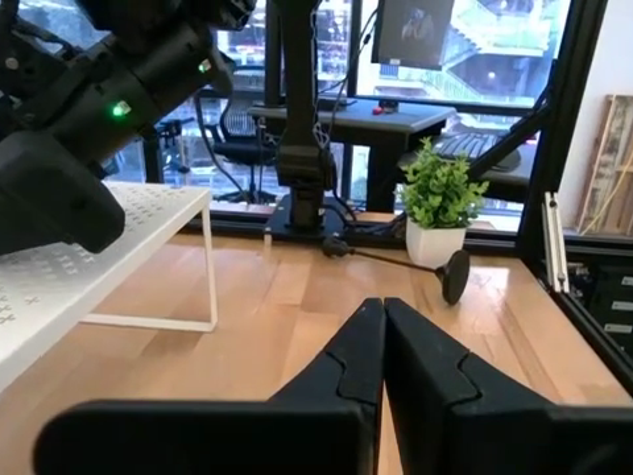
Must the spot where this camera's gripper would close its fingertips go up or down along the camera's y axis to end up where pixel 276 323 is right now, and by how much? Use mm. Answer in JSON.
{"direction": "down", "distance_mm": 78}

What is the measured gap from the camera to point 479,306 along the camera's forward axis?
1.757 feet

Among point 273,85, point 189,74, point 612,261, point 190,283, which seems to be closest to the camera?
point 189,74

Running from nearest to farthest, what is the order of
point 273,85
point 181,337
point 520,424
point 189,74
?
point 520,424 < point 189,74 < point 181,337 < point 273,85

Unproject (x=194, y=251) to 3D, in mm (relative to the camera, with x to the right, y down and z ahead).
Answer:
(-184, 21, 659)

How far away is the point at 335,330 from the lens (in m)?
0.478

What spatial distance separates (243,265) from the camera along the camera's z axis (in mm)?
620

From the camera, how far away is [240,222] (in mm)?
738

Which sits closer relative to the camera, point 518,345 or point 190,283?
point 518,345

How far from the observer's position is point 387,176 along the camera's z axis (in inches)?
42.22

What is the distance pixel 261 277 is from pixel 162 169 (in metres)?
1.910

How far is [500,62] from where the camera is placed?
315.3cm

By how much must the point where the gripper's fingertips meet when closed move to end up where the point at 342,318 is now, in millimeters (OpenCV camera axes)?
(15, 75, 393)

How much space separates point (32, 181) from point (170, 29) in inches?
4.67

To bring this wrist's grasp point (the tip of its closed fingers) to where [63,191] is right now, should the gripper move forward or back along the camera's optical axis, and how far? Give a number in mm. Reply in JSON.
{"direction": "forward", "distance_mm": 102}

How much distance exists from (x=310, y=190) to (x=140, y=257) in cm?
41.6

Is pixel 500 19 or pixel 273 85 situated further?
pixel 500 19

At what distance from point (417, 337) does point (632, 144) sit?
3828mm

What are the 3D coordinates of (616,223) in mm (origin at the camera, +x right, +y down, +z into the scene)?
(2390, -111, 3244)

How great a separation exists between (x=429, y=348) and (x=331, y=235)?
2.001 ft

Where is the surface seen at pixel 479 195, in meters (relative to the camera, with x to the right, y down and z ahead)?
(0.226, -0.058, 0.580)

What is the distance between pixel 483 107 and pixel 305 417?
3.611 meters

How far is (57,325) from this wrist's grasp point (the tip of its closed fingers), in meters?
0.174

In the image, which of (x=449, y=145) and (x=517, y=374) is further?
(x=449, y=145)

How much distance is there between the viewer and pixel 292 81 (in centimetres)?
59.0

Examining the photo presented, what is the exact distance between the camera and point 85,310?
0.231 meters

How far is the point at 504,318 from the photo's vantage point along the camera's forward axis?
0.511 m
